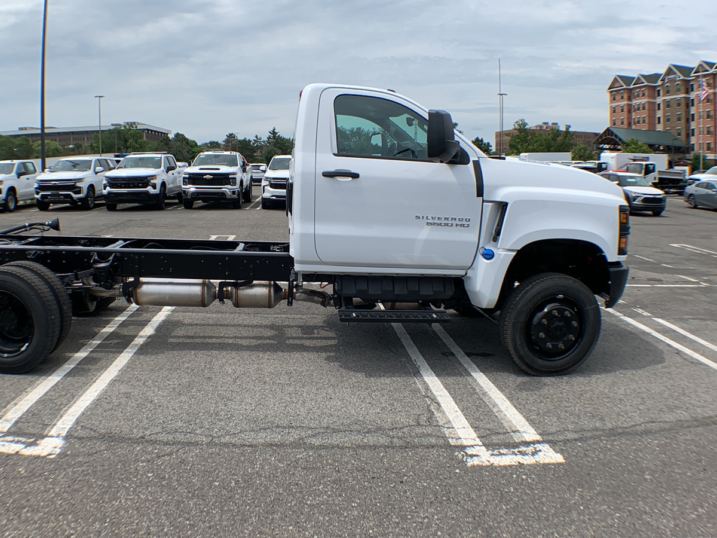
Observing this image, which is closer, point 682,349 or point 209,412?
point 209,412

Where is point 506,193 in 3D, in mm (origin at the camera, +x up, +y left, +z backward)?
(597, -1174, -5241)

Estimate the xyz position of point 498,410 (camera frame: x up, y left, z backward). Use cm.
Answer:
(-102, -100, -473)

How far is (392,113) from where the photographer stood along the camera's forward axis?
5.33 metres

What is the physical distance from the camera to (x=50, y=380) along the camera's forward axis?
16.4 feet

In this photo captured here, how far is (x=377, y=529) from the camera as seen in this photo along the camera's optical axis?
3.12 metres

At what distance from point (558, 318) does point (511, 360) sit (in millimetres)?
644

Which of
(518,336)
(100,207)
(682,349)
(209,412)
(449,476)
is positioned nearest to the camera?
(449,476)

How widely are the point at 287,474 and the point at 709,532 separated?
213 cm

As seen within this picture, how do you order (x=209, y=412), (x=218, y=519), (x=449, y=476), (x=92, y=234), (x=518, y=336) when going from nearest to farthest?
1. (x=218, y=519)
2. (x=449, y=476)
3. (x=209, y=412)
4. (x=518, y=336)
5. (x=92, y=234)

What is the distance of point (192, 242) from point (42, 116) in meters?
27.9

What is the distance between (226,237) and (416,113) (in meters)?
9.33

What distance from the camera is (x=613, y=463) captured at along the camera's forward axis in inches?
156

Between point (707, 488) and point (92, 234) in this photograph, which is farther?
point (92, 234)

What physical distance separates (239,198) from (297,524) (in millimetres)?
19652

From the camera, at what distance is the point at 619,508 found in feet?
11.3

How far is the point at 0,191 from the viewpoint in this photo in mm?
21717

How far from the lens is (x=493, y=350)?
20.6 feet

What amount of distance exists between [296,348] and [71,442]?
98.9 inches

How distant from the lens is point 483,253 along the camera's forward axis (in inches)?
209

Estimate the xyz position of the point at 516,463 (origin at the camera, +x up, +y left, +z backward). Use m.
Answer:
(-1.15, -0.93, -3.90)

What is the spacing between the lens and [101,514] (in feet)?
10.3

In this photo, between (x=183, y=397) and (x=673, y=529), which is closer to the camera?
(x=673, y=529)
